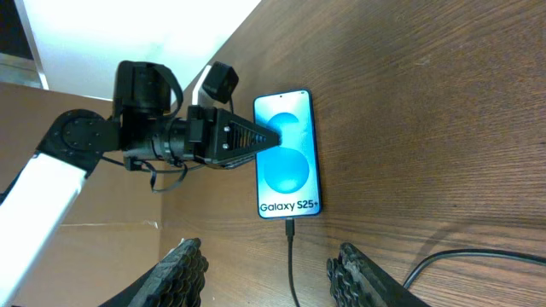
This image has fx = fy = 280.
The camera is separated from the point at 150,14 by 54.8 cm.
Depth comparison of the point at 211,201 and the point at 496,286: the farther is the point at 211,201.
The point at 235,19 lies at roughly 56.4 cm from the camera.
